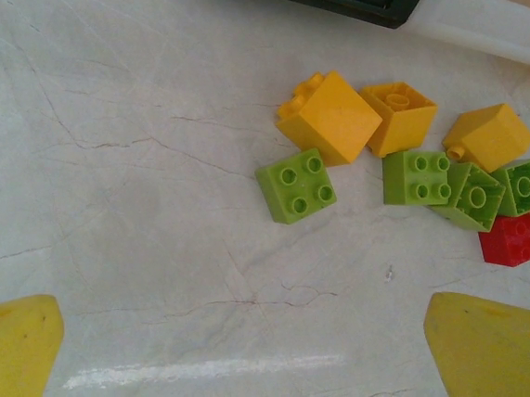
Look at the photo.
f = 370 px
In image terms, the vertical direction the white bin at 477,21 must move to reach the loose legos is down.
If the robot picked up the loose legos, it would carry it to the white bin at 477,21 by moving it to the right in the frame.
